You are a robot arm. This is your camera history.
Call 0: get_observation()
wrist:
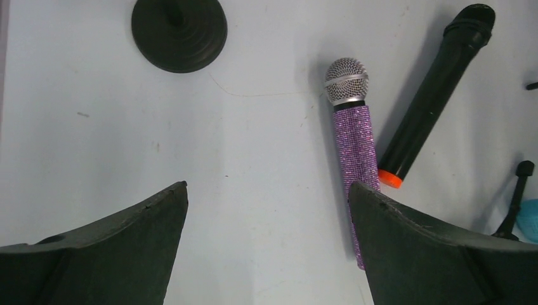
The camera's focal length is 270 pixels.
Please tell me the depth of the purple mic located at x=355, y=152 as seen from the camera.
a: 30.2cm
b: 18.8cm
a: 30.2cm
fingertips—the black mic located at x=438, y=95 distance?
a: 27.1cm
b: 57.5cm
a: 27.1cm
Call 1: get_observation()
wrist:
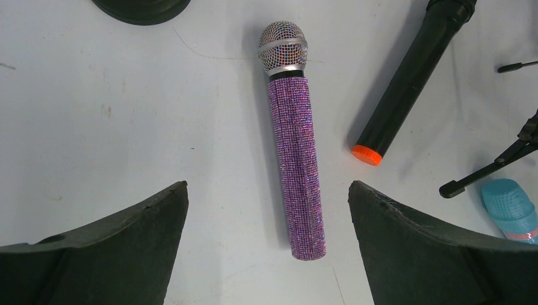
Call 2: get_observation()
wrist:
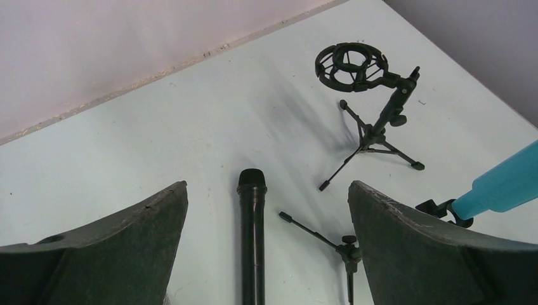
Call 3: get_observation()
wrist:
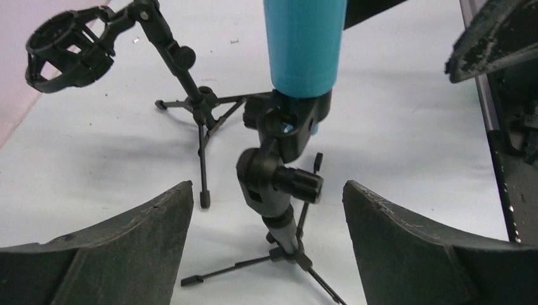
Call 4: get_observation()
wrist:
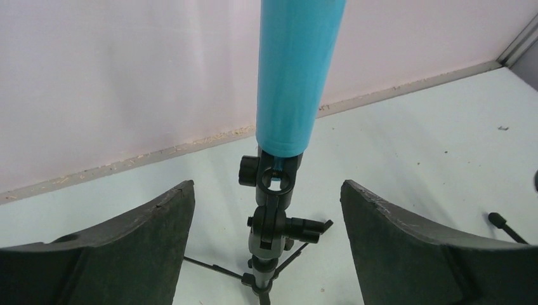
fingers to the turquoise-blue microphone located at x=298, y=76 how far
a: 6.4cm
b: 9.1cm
a: 6.4cm
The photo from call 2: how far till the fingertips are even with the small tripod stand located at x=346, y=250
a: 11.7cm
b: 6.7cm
b: 6.7cm
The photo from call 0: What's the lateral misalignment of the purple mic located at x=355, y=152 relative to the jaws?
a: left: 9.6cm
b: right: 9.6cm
b: right: 9.6cm
